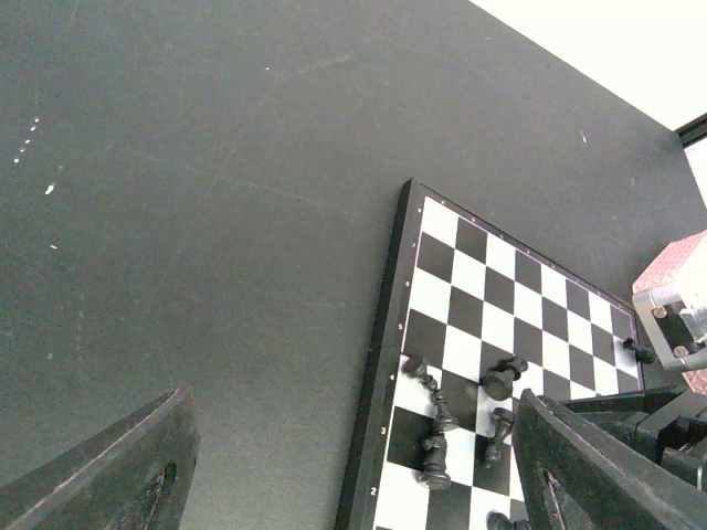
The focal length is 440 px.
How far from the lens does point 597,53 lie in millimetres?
634

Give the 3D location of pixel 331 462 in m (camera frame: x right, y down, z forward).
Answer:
(-0.013, 0.108, 0.239)

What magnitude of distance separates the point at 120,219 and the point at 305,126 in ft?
0.48

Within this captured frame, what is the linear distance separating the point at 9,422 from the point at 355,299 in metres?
0.18

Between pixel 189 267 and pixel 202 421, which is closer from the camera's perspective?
pixel 202 421

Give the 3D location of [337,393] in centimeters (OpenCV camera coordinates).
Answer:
(-1.1, 7.4, 25.5)

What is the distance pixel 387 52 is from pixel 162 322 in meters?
0.32

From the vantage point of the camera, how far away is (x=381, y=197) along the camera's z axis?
0.33m

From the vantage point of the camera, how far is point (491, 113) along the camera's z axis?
1.492 ft

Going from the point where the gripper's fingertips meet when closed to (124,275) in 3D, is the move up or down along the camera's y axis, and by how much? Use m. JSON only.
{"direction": "up", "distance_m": 0.029}

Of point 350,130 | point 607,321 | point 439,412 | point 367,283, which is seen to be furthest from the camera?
point 607,321

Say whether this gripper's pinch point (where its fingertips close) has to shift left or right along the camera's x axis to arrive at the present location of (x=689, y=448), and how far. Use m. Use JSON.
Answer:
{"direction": "right", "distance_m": 0.141}

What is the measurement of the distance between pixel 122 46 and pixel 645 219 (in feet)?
1.97

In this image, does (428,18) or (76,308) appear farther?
(428,18)

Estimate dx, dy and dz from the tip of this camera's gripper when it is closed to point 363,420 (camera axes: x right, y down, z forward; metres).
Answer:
(0.004, 0.054, 0.152)

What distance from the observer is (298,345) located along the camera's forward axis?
255 millimetres

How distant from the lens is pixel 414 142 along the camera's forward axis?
37.4cm

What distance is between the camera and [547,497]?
81mm

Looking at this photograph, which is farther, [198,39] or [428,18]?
[428,18]

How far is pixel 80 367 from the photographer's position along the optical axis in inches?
7.79

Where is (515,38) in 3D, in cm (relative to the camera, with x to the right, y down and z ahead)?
(20.7, -29.7, 55.4)

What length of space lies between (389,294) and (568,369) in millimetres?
170

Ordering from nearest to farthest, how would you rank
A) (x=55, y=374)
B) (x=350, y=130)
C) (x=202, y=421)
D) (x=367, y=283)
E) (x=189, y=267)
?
(x=55, y=374)
(x=202, y=421)
(x=189, y=267)
(x=367, y=283)
(x=350, y=130)

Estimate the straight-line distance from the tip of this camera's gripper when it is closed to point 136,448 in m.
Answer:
0.04

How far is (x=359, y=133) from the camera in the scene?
1.130ft

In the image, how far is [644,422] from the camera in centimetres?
19.9

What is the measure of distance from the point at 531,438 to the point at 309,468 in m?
0.17
